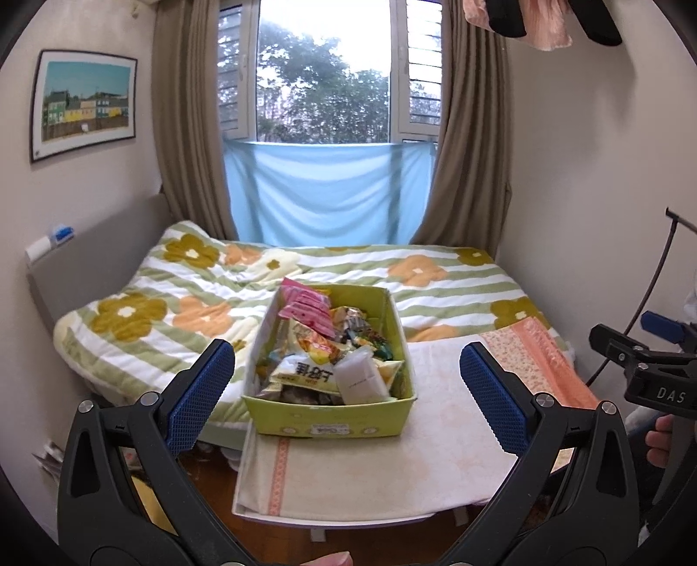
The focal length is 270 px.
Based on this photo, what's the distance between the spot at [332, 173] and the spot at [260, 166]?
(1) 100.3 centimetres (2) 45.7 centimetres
2
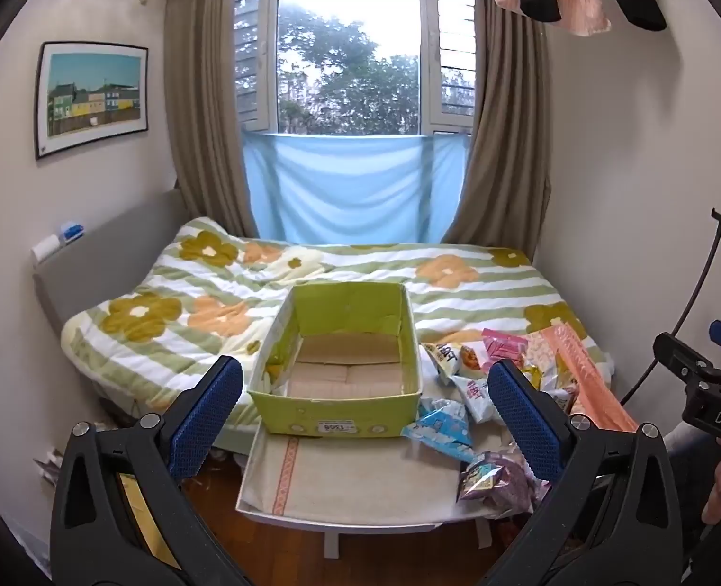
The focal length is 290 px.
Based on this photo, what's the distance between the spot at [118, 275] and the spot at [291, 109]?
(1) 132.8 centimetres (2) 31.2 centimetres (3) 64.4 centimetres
1
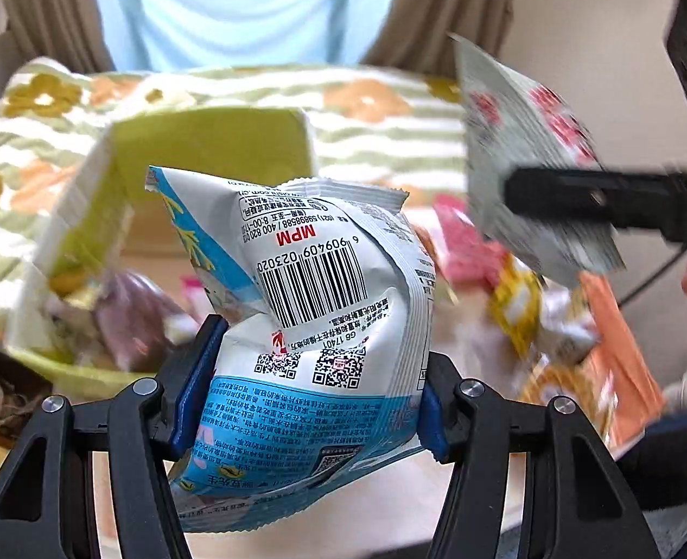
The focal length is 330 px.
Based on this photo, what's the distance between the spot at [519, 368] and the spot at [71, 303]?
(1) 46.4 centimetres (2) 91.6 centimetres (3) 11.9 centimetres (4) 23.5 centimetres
1
